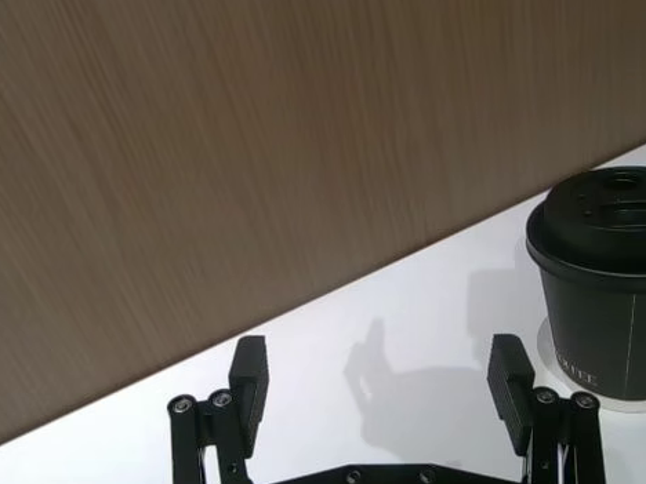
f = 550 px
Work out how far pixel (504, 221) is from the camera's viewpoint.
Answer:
I'd say 44.6 cm.
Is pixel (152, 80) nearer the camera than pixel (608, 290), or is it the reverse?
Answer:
That would be pixel (608, 290).
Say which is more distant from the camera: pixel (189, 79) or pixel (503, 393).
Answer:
I'd go with pixel (189, 79).
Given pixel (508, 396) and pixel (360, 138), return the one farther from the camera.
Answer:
Pixel (360, 138), I'd say.
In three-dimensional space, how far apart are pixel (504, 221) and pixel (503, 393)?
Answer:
It comes to 30.6 cm.
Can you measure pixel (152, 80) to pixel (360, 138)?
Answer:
Approximately 14.3 cm.
